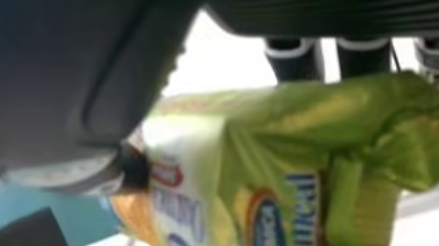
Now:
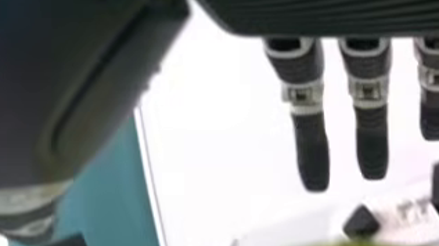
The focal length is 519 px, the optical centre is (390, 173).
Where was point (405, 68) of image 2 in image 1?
hidden
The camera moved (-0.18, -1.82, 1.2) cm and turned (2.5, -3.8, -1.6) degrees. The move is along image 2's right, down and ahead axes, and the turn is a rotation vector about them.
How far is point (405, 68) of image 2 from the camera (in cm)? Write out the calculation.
In image 1: hidden, so can't triangulate
Depth: about 63.3 cm
